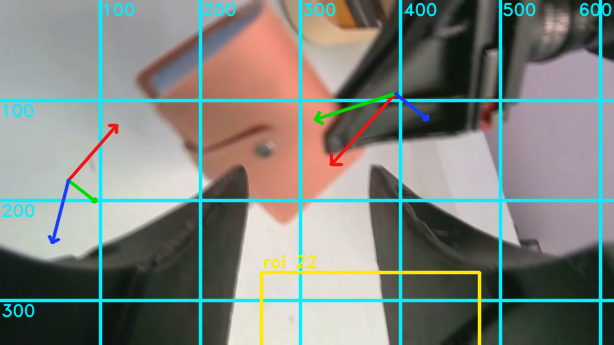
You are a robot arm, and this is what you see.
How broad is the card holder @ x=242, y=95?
approximately 7.4 cm
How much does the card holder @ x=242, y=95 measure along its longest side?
approximately 10.9 cm
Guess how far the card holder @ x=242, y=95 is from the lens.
approximately 18.1 cm
